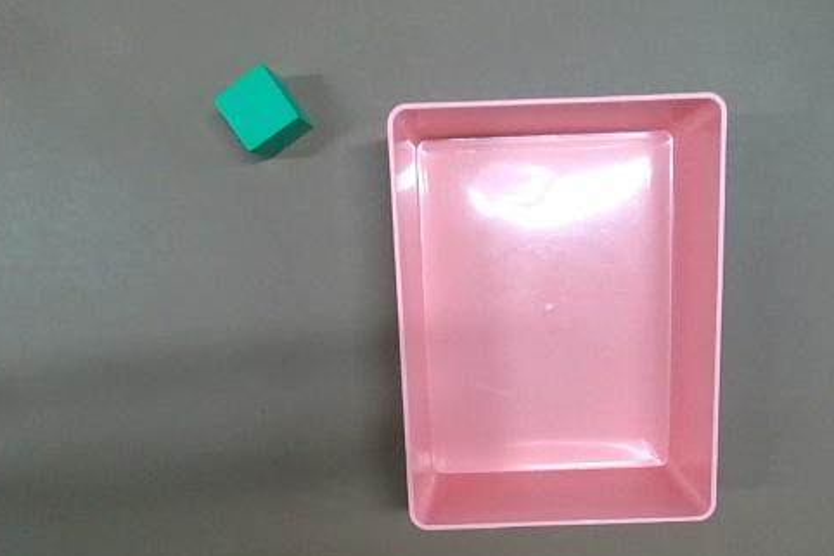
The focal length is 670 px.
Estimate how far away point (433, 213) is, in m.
0.584
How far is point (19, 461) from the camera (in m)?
0.630
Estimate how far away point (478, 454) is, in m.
0.625
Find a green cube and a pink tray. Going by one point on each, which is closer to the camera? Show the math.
Green cube: at (258, 106), depth ≈ 52.0 cm
Pink tray: at (558, 220), depth ≈ 58.4 cm
Comparison: 52.0 < 58.4
Closer: green cube
